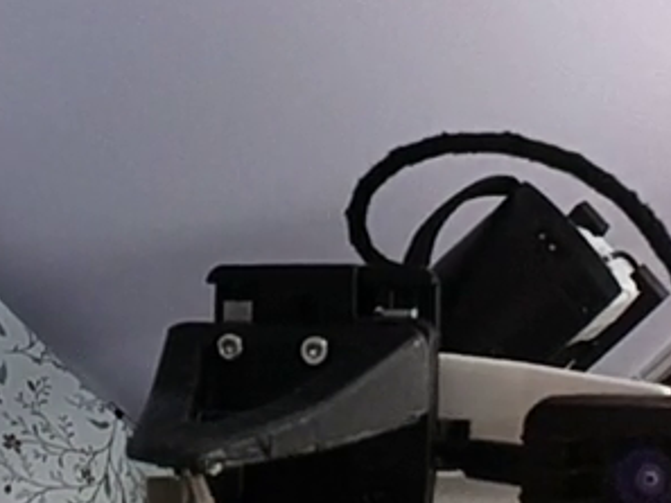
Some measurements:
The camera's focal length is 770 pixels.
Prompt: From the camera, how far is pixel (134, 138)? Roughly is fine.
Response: 71 cm

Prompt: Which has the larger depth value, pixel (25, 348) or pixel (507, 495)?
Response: pixel (25, 348)

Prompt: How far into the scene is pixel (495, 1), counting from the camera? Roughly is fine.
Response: 68 cm

